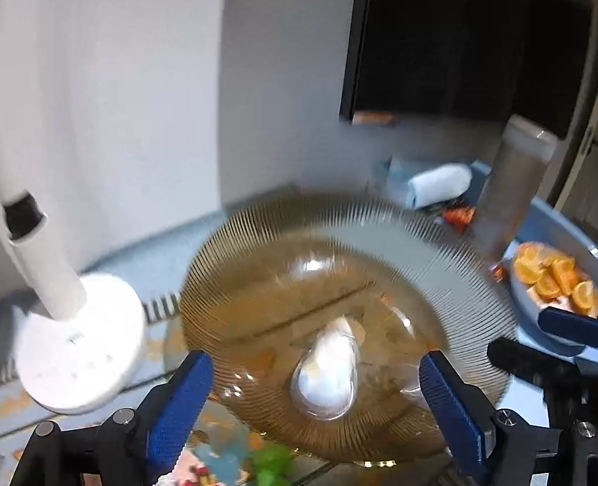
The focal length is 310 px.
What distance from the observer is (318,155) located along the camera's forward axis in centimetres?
40.3

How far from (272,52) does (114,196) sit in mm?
226

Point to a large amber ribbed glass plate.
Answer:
(347,267)

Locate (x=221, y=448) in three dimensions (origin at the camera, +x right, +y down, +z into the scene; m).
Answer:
(-0.055, 0.139, 0.172)

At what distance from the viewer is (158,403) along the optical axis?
0.075 m

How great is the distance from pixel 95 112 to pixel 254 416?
0.957ft

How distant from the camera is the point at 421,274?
320mm

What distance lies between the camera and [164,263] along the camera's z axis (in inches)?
12.79

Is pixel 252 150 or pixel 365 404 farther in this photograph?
pixel 252 150

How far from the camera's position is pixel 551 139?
254 mm

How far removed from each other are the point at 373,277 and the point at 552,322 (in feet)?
0.662

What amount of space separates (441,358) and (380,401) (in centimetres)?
14.8

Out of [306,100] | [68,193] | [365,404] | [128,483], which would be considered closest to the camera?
[128,483]

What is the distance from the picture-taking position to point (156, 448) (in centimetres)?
6.2

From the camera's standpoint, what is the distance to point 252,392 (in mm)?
212

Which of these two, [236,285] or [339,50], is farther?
[339,50]

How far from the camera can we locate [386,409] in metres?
0.213

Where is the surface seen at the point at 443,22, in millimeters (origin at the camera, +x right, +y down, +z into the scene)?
(148, -241, 238)
